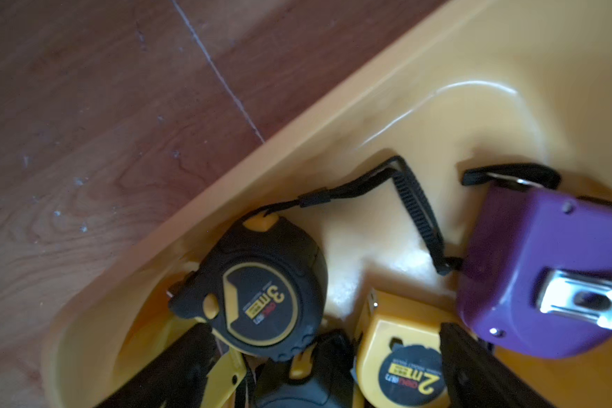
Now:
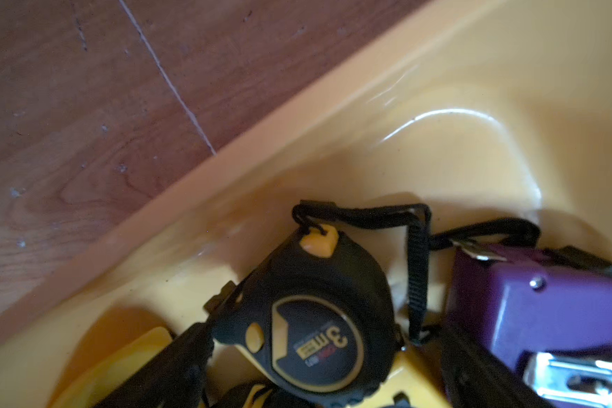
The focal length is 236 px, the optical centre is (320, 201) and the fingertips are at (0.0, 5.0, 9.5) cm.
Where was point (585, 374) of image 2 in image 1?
[590, 291]
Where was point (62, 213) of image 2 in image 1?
[121, 198]
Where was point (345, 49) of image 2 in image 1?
[372, 36]
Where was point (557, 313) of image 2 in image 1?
[577, 236]
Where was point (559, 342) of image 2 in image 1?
[574, 262]
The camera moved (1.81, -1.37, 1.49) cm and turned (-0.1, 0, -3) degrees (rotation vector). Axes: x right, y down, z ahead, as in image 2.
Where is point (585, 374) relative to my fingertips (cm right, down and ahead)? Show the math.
In image 1: (590, 291)
Lens distortion: small
Corrected for the turn = (590, 291) rotated by (0.1, 0, 3) degrees = (585, 305)
Shift in y = 305 - 374 = -69 px
Pixels from centre = 305 - 201 = 104 px
Depth = (focal length * move down - pixels from centre * move ahead) / shift = (236 * (-1.37) - 104 * 1.49) / (-69) = (-323.32 - 154.96) / (-69) = -478.28 / (-69) = 6.9 cm
Right of the camera ~ 7.8 cm
Down from the camera ~ 4.8 cm
Offset = (right, down, depth) - fingertips = (7.8, 4.8, 6.9) - (0.0, 5.0, 9.5) = (7.8, -0.2, -2.6) cm
Between the fingers? no
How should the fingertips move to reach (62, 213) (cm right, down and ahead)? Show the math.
In image 1: (121, 198)
Lens distortion: small
Corrected for the turn = (121, 198) rotated by (0.1, 0, 3) degrees = (121, 187)
Shift in x = 121 - 62 = 59 px
Pixels from centre = 121 - 320 = -199 px
Depth = (focal length * move right - pixels from centre * move ahead) / shift = (236 * 1.81 - (-199) * 1.49) / 59 = (427.16 - (-296.51)) / 59 = 723.67 / 59 = 12.3 cm
Right of the camera ~ -13.6 cm
Down from the camera ~ 0.6 cm
Offset = (right, down, depth) - fingertips = (-13.6, 0.6, 12.3) - (0.0, 5.0, 9.5) = (-13.6, -4.4, 2.8) cm
Between the fingers? no
